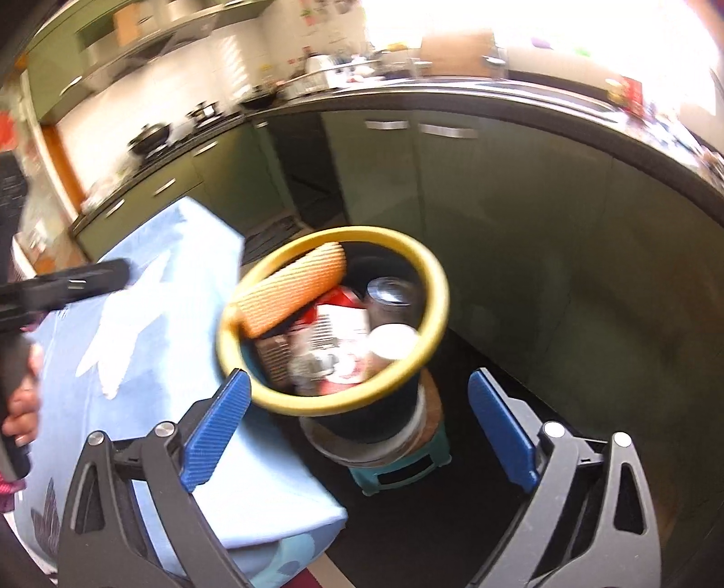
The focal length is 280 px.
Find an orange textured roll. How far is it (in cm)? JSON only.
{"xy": [280, 295], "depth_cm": 28.9}
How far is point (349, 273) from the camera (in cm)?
36.0
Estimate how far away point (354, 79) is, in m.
0.803
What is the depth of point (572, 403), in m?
0.523
